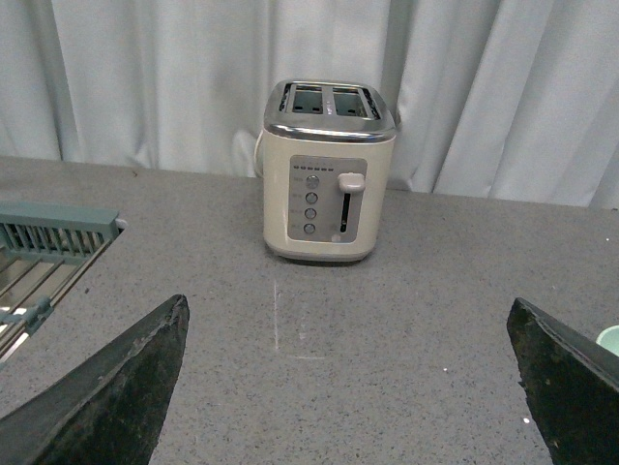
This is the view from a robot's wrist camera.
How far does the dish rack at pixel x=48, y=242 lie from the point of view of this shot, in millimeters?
about 596 mm
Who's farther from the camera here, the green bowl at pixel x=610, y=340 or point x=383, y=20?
point x=383, y=20
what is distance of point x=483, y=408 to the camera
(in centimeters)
about 34.5 cm
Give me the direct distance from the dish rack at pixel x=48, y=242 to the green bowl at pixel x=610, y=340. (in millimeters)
about 734 mm
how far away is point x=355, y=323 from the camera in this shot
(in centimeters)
about 42.6 cm
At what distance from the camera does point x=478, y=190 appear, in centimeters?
about 69.7 cm
